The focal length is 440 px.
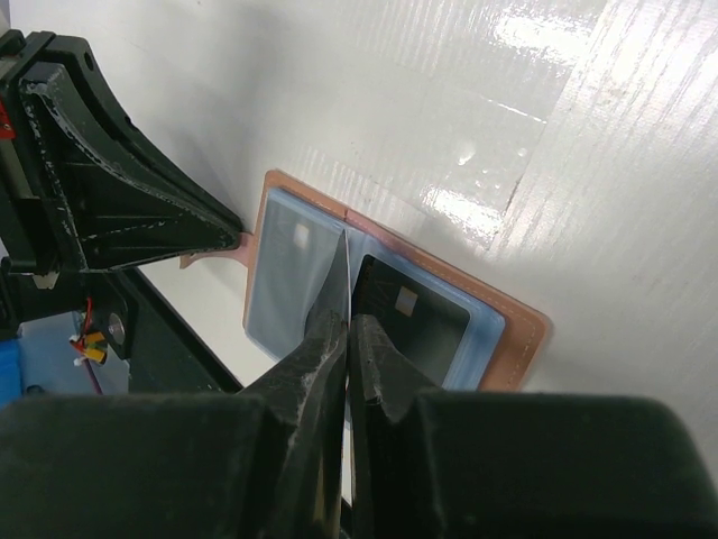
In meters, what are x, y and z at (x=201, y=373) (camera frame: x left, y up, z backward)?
(0.115, -0.080, -0.326)

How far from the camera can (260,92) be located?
23.2 centimetres

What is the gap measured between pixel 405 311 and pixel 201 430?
0.159 meters

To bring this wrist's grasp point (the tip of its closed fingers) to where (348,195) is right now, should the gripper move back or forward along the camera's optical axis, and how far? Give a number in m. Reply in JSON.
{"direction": "forward", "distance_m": 0.056}

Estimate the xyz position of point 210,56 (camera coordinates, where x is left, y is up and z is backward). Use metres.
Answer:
(0.085, 0.122, -0.255)

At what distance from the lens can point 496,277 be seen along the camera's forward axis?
165 millimetres

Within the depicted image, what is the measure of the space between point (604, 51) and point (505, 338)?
100 mm

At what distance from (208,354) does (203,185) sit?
0.123 m

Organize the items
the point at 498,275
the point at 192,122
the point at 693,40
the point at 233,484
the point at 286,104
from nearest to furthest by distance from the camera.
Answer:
the point at 233,484, the point at 693,40, the point at 498,275, the point at 286,104, the point at 192,122

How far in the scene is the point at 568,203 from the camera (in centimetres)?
14.5

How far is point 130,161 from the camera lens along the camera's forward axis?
0.208 metres

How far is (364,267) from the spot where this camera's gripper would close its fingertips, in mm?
52

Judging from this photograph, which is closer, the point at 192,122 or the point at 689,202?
the point at 689,202

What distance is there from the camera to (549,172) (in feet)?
0.482

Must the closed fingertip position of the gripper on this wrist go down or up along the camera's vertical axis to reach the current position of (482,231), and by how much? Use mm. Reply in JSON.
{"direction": "up", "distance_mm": 31}

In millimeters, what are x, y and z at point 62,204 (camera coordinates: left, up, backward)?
(134, 28, -199)

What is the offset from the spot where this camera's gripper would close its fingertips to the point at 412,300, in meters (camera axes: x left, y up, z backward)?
(-0.026, 0.004, -0.035)

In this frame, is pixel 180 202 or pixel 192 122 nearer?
pixel 180 202

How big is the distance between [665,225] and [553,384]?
6.5 cm

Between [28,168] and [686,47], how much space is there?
0.235 metres

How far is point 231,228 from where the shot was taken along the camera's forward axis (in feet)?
0.823

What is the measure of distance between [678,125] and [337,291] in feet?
0.459

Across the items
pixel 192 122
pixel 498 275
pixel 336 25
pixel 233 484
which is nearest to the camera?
pixel 233 484

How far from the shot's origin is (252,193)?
251 millimetres

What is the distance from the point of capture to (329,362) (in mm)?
95

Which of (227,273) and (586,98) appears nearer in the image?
(586,98)

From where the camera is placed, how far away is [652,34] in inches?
4.84
